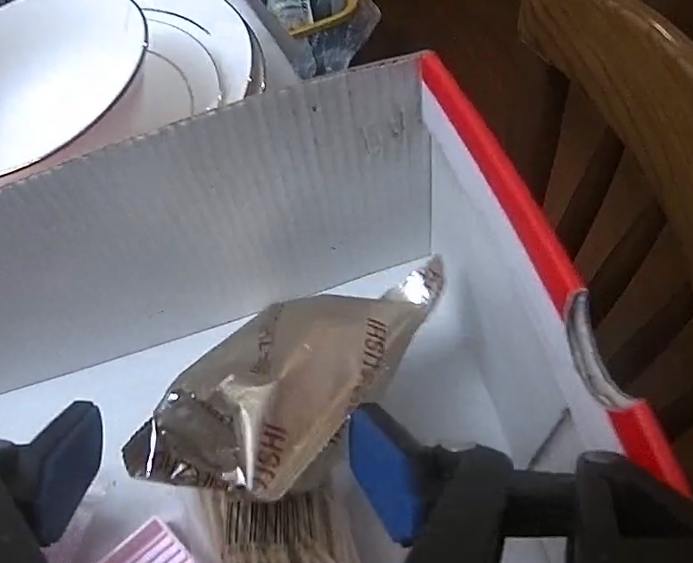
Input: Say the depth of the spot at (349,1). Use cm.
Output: 114.2
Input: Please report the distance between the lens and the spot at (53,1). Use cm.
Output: 26.3
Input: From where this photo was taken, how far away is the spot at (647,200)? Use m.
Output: 0.353
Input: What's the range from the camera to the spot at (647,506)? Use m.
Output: 0.081
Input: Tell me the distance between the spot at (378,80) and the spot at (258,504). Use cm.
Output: 13.4
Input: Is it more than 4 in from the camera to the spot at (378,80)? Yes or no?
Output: Yes.
